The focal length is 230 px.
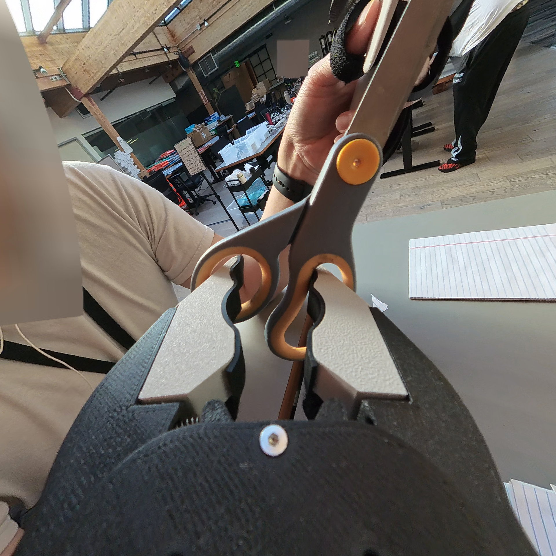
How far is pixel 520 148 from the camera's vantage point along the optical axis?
2041 mm

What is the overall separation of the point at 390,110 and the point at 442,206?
230.0 centimetres

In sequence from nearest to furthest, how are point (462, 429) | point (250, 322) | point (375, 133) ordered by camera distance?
point (462, 429) < point (375, 133) < point (250, 322)

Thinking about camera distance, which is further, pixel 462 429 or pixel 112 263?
pixel 112 263

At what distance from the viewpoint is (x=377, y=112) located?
10.2 cm

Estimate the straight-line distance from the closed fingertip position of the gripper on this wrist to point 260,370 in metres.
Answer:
0.243

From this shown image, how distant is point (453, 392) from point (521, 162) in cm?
285.5

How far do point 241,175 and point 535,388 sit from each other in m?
2.526

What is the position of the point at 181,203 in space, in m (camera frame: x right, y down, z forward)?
(-1.953, -1.498, 4.704)

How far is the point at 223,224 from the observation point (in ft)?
12.206

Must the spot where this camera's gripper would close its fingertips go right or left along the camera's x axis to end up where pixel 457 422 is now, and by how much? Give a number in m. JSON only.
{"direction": "right", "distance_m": 0.045}

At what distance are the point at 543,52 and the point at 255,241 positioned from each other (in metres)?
5.871

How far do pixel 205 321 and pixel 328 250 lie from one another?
6.6 centimetres

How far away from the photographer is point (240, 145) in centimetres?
283.3

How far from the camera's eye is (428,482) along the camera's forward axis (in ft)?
0.144

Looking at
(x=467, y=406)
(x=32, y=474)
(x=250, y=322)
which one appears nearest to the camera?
(x=467, y=406)

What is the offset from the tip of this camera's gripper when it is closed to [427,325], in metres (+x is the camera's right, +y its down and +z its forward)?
(0.188, 0.072, 0.137)

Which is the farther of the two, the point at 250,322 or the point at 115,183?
the point at 250,322

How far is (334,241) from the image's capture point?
113mm

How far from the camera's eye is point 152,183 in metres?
4.103

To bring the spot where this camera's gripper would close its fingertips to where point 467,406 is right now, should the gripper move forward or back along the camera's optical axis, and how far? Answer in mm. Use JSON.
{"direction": "forward", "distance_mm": 68}

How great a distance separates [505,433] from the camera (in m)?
0.199

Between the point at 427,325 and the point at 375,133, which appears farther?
the point at 427,325

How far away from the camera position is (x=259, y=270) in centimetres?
33.5

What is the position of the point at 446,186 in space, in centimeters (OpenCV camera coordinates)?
(150.4, -81.2, 207.9)

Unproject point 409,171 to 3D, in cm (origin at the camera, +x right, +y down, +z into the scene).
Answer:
(140.4, -114.4, 250.0)
